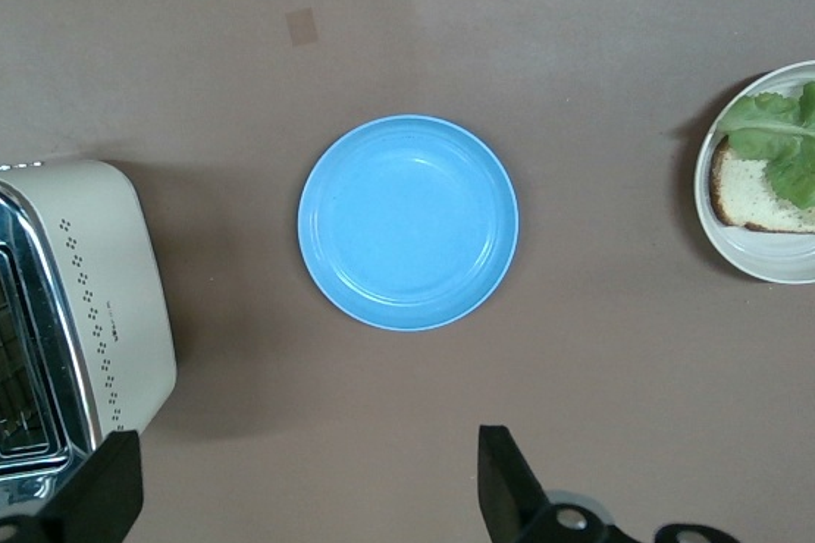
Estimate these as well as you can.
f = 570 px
Input: Suppose the camera were aimed squarely at the lettuce. Which way, left or right, should it pan to center the toaster?
Output: left
Input: Looking from the camera, where would a wedge on the lettuce stop it from drifting sideways into the toaster, left or right?
Output: left
Input: If you pan a magnifier downward starting at the photo's top edge, which of the lettuce or the toaster does it pass over first?
Output: the lettuce
